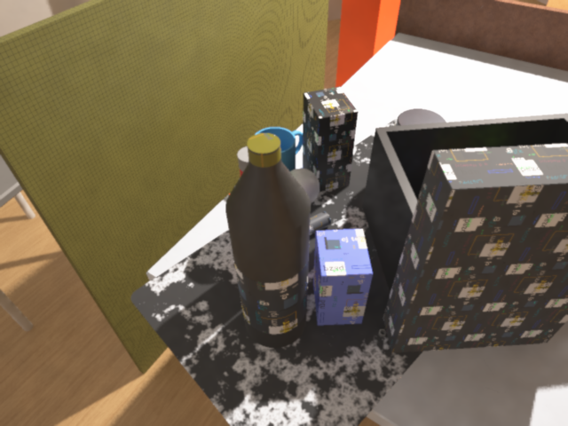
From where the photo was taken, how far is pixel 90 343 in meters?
1.331

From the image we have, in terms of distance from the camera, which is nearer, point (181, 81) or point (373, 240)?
point (373, 240)

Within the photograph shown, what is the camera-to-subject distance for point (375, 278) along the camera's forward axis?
646mm

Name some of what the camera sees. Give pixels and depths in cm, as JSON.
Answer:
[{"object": "box", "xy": [328, 137], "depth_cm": 69.3}]

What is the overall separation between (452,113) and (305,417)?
74.0cm

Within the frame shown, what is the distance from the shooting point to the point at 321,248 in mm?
534

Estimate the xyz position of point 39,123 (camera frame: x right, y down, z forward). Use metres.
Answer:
(-0.397, -0.145, 0.683)

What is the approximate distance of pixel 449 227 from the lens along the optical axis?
0.380 m

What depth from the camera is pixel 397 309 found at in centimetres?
52.4

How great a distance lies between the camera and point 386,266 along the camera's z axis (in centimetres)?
63.4

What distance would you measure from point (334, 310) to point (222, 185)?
0.730 metres

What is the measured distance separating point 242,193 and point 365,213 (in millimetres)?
382

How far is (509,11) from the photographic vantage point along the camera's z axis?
1060 millimetres

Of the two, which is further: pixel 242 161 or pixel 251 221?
pixel 242 161

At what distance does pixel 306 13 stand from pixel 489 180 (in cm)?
106.3

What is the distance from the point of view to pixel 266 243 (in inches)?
16.11

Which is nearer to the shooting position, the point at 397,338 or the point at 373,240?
the point at 397,338

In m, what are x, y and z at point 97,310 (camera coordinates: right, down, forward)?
(-0.628, 0.327, 1.412)
